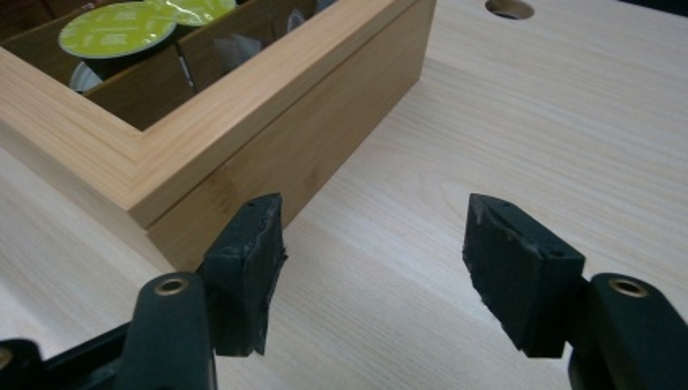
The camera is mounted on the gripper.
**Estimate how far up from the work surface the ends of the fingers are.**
79 millimeters.

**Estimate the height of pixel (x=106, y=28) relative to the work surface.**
83 millimeters.

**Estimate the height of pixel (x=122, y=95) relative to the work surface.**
66 millimeters.

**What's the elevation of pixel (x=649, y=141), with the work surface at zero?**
0 millimeters.

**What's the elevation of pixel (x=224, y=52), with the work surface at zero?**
60 millimeters.

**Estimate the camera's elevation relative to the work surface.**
172 millimeters.

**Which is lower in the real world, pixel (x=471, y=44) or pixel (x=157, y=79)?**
Pixel (x=471, y=44).

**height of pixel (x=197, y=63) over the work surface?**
60 millimeters.

